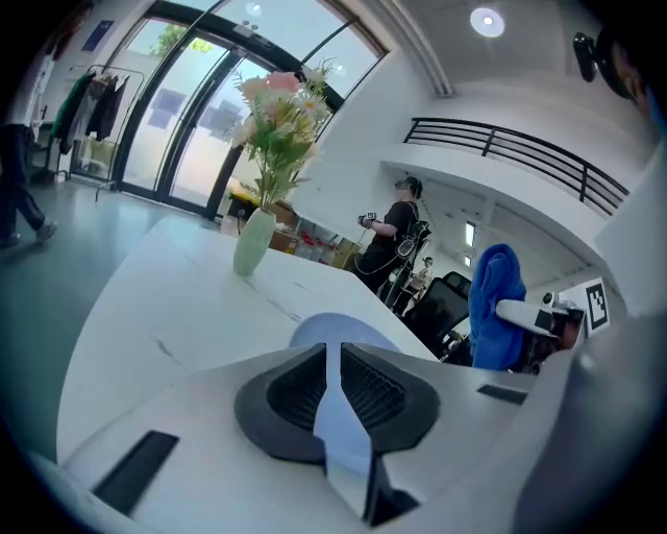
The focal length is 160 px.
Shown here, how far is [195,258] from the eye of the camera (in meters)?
0.23

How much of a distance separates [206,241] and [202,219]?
231.5 cm

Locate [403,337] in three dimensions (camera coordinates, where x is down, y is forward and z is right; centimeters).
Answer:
(21.9, 43.3, 21.4)

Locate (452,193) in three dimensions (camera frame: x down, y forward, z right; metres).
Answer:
(-1.414, 2.477, 2.321)

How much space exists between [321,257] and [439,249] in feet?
15.80

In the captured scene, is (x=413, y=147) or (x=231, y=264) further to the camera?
(x=413, y=147)

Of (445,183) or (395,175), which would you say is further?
(395,175)

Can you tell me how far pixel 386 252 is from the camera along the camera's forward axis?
1300mm

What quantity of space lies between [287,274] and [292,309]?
123 mm

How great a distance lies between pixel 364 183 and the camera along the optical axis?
2.68 m

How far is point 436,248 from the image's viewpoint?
5146 mm

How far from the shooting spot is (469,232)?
2.62 m

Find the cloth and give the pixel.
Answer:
(492, 304)

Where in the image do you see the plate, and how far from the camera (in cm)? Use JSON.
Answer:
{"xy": [339, 332], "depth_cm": 28.3}

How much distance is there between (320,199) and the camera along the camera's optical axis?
2479 millimetres

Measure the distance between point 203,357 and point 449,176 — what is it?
2.83 m

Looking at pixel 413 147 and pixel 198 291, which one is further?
pixel 413 147

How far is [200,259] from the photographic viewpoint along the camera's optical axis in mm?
239

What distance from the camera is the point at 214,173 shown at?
65.72 inches
